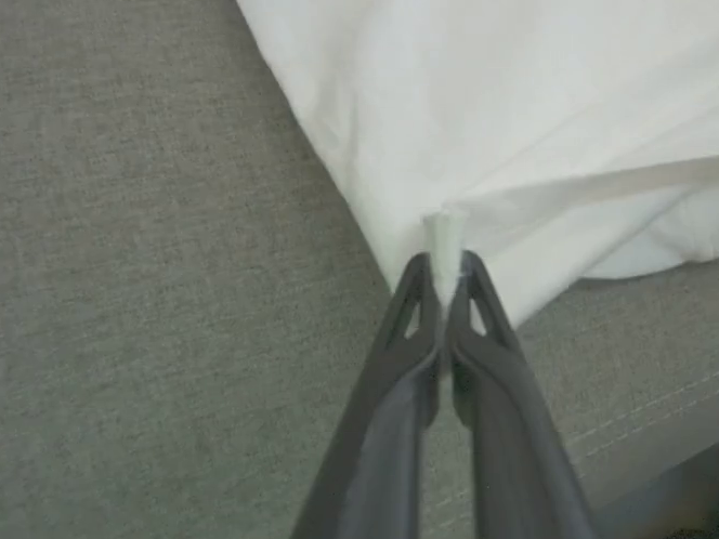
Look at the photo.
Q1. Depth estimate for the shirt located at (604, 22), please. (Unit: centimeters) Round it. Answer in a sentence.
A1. It's 19 cm away.

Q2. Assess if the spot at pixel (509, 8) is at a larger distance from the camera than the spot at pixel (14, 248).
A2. Yes

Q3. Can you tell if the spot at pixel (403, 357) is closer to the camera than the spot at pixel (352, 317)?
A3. Yes

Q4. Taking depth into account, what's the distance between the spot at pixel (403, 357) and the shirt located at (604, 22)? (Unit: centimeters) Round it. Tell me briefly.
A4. Around 17 cm.

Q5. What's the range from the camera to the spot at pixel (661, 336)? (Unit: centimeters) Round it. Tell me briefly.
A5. 18 cm or so.

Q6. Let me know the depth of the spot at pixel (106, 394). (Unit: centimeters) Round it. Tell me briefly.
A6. Approximately 15 cm.

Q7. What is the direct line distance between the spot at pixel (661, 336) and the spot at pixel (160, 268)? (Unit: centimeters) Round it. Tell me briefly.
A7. approx 17 cm

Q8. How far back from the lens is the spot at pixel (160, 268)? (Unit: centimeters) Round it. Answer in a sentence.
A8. I'd say 16 cm.

